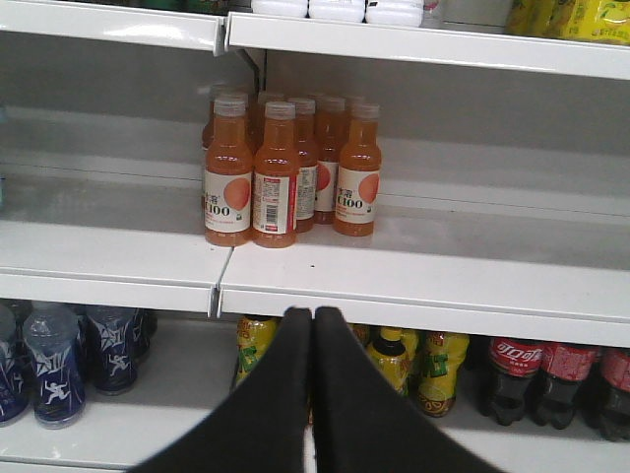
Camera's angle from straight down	65 deg
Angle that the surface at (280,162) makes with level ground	64 deg
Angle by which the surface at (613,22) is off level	82 deg
